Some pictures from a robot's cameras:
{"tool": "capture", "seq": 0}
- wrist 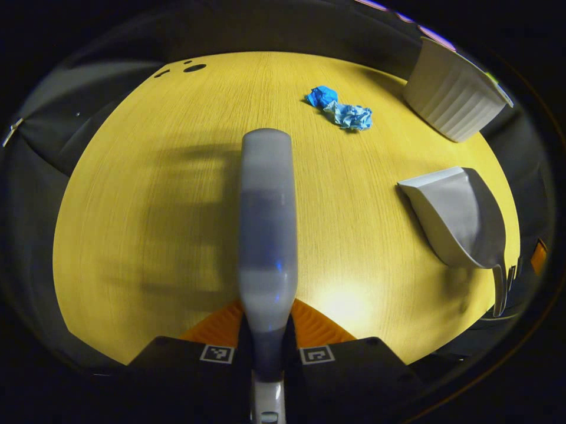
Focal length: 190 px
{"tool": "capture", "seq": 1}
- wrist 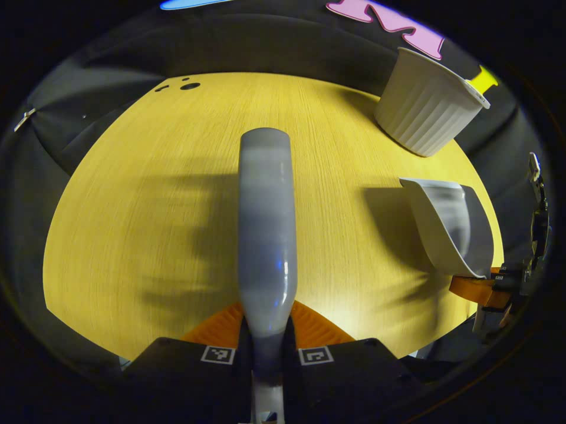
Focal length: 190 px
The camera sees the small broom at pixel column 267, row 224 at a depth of 0.10 m.
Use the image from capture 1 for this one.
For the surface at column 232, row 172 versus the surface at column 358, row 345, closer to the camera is the surface at column 358, row 345.
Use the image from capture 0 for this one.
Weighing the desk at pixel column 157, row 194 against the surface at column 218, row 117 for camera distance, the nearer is the desk at pixel column 157, row 194.
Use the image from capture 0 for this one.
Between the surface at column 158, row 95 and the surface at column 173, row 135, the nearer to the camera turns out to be the surface at column 173, row 135.
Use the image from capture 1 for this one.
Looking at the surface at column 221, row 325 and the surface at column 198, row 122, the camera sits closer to the surface at column 221, row 325.
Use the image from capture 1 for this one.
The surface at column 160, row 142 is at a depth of 0.21 m.
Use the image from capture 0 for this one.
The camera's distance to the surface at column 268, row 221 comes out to 0.10 m.
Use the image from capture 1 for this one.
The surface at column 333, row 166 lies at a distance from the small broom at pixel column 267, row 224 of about 0.17 m.
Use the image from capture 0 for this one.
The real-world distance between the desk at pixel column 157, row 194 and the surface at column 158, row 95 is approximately 0.23 m.
